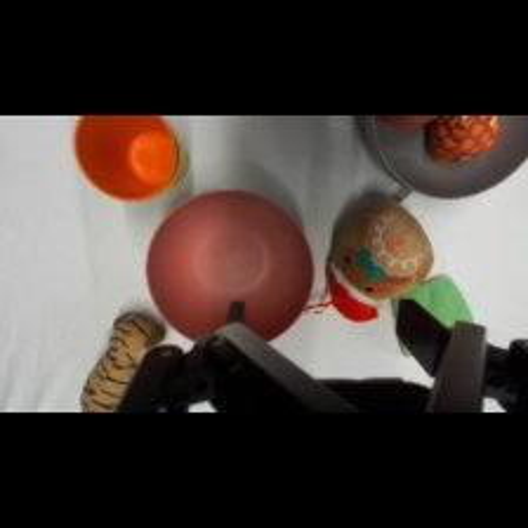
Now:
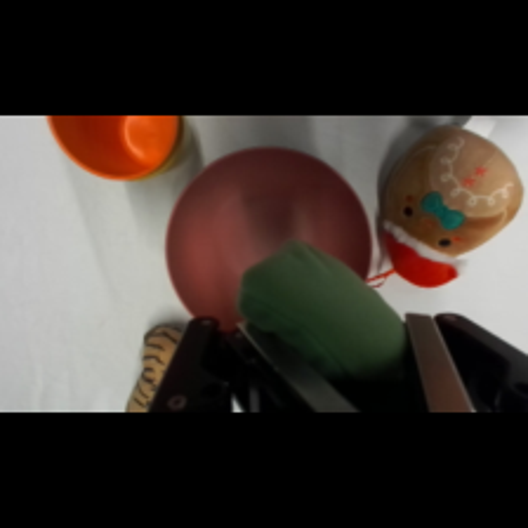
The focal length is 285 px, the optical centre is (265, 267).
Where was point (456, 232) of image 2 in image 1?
[377, 283]
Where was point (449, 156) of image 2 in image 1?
[380, 226]
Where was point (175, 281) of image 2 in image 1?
[150, 281]
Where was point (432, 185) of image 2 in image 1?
[366, 244]
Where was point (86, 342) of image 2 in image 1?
[61, 317]
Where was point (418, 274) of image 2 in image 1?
[348, 309]
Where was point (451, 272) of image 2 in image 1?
[372, 312]
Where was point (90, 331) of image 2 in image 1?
[68, 308]
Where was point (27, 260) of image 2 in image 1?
[23, 238]
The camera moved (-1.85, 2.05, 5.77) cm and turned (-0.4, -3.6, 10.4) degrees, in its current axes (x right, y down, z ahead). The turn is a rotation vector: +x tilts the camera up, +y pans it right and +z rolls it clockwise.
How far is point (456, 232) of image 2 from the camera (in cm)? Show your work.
In image 1: (377, 283)
Lens distortion: small
Corrected for the turn = (377, 283) rotated by (0.4, 3.6, -10.4) degrees = (399, 259)
Parallax in x = 399 - 456 = -57 px
Pixels from centre = 399 - 265 = 134 px
Depth = (focal length × move right - pixels from centre × move ahead) / parallax = (285 × (-1.85) - 134 × 5.77) / (-57) = (-527.25 - 773.18) / (-57) = -1300.43 / (-57) = 22.8 cm
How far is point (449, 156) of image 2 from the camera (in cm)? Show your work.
In image 1: (380, 226)
Lens distortion: small
Corrected for the turn = (380, 226) rotated by (0.4, 3.6, -10.4) degrees = (392, 201)
Parallax in x = 392 - 449 = -57 px
Pixels from centre = 392 - 265 = 127 px
Depth = (focal length × move right - pixels from centre × move ahead) / parallax = (285 × (-1.85) - 127 × 5.77) / (-57) = (-527.25 - 732.79) / (-57) = -1260.04 / (-57) = 22.1 cm
